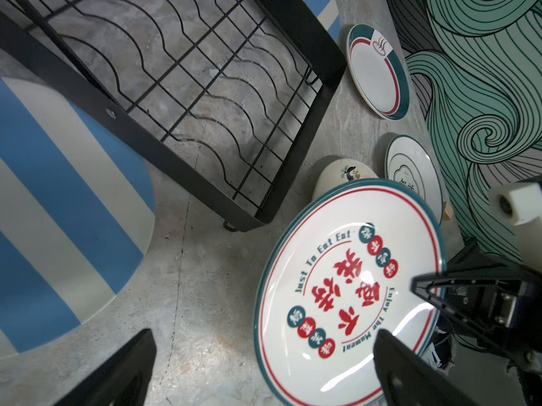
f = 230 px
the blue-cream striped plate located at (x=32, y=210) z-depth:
18 cm
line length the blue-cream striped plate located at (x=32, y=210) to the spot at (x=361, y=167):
41 cm
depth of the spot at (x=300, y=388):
18 cm
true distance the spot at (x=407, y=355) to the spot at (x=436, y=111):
75 cm
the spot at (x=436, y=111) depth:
65 cm
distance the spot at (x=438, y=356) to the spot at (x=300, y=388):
40 cm
